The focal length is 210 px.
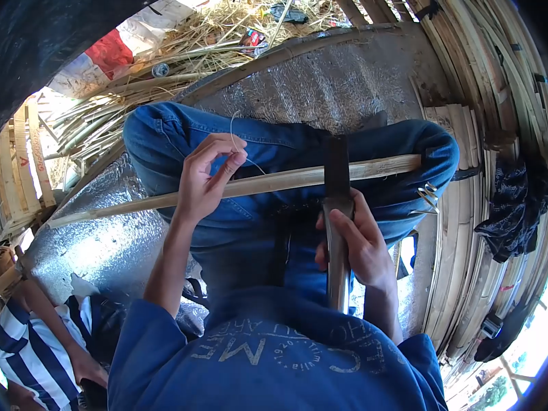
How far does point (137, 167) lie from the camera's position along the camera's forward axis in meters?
0.31

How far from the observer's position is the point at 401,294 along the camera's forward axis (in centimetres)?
57.9

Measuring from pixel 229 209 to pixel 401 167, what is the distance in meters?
0.29

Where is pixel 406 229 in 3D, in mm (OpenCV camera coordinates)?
(235, 42, 319)

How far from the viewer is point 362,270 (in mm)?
217

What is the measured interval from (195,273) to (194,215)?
306mm

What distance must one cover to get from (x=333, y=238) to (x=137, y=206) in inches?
13.50

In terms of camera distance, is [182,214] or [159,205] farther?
[159,205]

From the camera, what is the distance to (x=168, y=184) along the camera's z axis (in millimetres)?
322

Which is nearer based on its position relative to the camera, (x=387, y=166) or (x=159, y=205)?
(x=387, y=166)

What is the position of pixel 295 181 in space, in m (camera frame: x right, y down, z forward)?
(0.030, -0.034, 0.300)

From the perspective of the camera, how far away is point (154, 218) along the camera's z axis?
1.482 feet

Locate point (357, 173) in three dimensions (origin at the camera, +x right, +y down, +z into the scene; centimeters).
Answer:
(12.0, -4.5, 28.5)

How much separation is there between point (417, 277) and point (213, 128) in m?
0.75

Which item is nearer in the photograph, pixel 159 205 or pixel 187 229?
pixel 187 229

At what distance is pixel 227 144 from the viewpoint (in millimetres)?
245

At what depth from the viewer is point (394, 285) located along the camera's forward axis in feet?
0.75

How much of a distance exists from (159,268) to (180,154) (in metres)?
0.19

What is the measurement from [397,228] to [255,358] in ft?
0.97

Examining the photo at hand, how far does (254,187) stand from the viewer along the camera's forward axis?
0.30 metres

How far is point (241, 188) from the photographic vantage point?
0.30m
